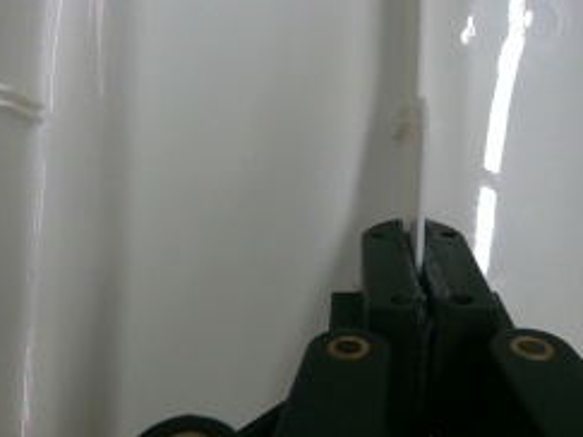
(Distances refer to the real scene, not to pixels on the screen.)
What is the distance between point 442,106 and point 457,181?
26 millimetres

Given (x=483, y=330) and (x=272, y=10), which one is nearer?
(x=483, y=330)

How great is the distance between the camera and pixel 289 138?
178 millimetres

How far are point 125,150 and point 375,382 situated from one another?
0.137 meters

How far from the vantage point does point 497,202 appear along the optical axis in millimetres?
173

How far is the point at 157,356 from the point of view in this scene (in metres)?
0.176

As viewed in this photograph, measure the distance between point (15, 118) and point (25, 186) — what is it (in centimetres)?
2.1

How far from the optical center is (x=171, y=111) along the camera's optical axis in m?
0.181

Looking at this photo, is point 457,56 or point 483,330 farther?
point 457,56

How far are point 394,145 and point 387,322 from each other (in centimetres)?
10.4

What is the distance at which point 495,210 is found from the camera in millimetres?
173

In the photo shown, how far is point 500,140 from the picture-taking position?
6.87 inches

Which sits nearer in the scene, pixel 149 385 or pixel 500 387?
pixel 500 387

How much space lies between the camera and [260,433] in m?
0.068

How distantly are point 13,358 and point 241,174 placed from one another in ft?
0.288

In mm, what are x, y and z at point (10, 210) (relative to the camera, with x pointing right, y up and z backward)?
(-81, 2, -164)

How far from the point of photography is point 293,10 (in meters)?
0.181

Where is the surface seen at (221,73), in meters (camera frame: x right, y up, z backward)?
(-0.023, 0.049, -0.181)

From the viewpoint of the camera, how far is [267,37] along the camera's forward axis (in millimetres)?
181

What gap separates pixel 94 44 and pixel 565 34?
0.162m

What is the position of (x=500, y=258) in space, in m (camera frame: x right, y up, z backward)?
(0.072, -0.014, -0.172)
